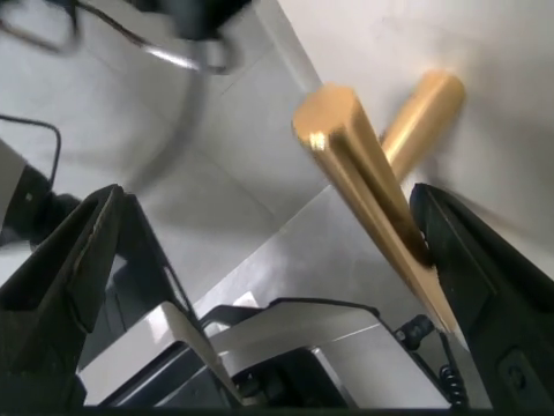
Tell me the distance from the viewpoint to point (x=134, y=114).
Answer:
about 552 mm
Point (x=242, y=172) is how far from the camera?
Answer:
about 716 mm
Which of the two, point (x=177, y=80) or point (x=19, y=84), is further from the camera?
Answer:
point (x=177, y=80)
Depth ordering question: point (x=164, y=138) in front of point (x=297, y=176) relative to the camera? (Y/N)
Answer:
Y
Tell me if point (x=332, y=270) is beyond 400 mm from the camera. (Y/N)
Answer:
Y
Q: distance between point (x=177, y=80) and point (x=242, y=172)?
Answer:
about 225 mm
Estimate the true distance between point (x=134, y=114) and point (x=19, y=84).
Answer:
about 154 mm
